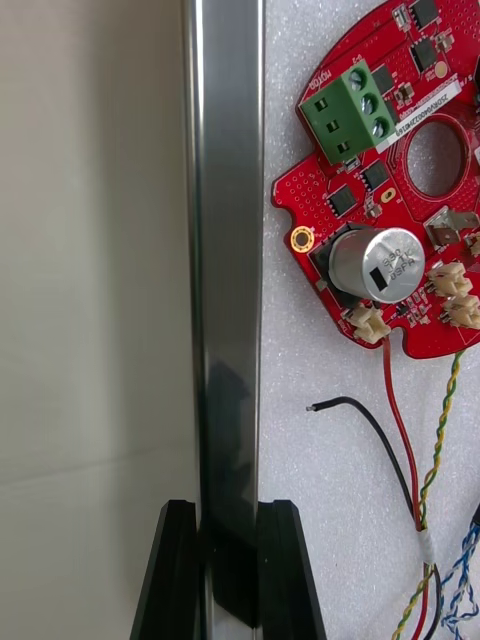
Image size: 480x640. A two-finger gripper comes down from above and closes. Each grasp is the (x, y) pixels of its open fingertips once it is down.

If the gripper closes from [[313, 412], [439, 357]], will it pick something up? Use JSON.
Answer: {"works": false, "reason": "misses"}

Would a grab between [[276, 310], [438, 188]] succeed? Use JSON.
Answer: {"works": true}

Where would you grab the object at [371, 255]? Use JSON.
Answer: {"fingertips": [[345, 324], [388, 190]]}

